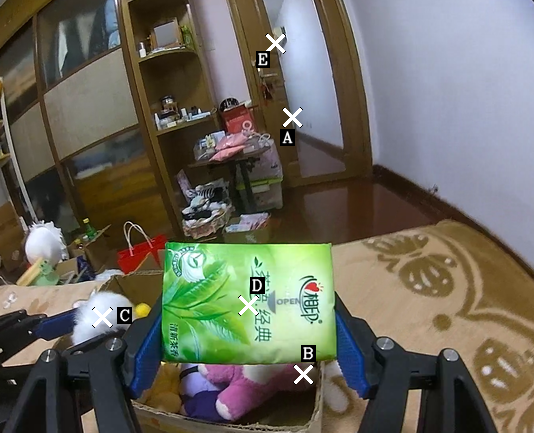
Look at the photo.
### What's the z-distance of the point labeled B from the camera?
0.18 meters

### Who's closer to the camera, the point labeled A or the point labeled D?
the point labeled D

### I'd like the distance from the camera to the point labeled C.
0.13 meters

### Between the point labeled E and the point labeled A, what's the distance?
0.62 meters

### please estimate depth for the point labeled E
1.51 meters

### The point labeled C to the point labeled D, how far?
0.12 meters

